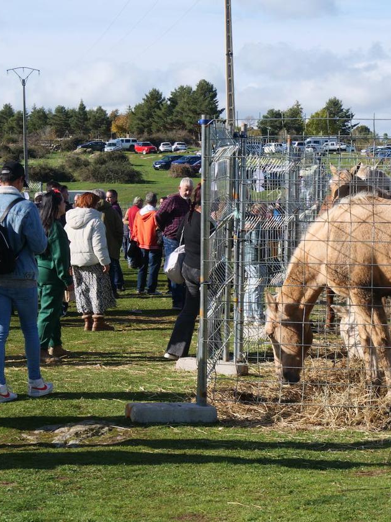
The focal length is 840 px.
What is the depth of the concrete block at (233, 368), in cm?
848.4
